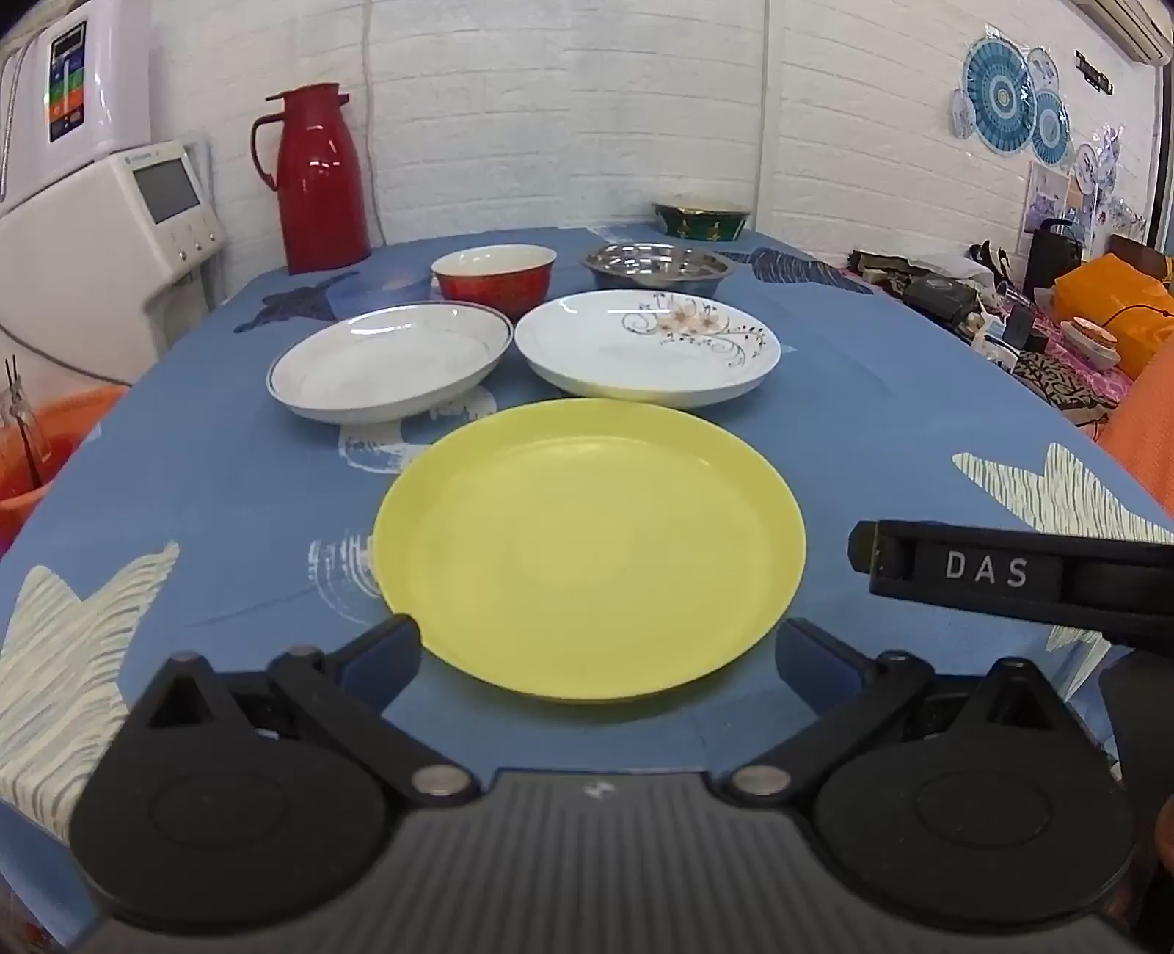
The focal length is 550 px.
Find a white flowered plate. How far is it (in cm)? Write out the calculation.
Position in the image: (646, 345)
Edge pixels: (514, 329), (777, 363)
Apparent size = √((777 − 514)² + (363 − 329)²) = 265 px
Actual size ≈ 17.6 cm
Distance from the camera = focal length × actual size ÷ apparent size = 550 × 17.6 ÷ 265 = 36.5 cm
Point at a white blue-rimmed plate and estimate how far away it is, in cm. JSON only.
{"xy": [389, 360], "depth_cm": 37.4}
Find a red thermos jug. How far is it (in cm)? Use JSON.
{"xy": [312, 177], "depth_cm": 60.7}
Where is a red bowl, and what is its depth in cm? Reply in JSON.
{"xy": [492, 277], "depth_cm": 40.0}
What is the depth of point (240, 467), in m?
0.284
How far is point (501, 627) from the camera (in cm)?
20.2
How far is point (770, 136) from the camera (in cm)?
81.6
